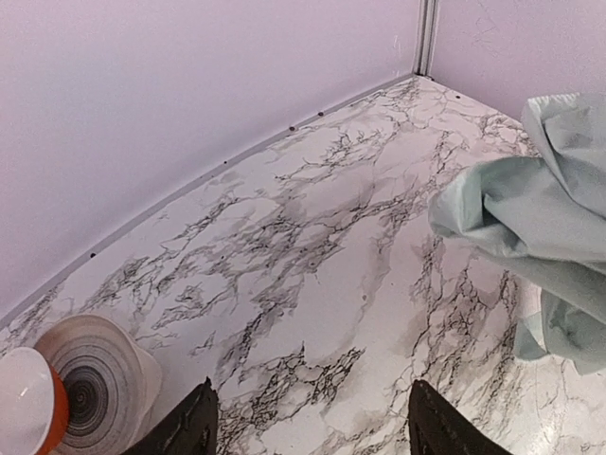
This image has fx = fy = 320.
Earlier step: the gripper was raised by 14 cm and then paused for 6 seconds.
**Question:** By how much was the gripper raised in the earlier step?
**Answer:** 14 cm

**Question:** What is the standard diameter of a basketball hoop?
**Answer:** About 46 cm (18 inches)

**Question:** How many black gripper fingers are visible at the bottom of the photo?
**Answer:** Two black gripper fingers are visible.

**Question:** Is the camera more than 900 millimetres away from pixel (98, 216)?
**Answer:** no

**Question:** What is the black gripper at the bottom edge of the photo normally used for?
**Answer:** Grasping and holding objects

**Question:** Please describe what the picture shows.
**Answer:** The picture shows a white surface with dark marble-like veining beside a pale wall, with a pale grey-green piece of fabric on the right, round objects at the lower left and black gripper fingers at the bottom edge.

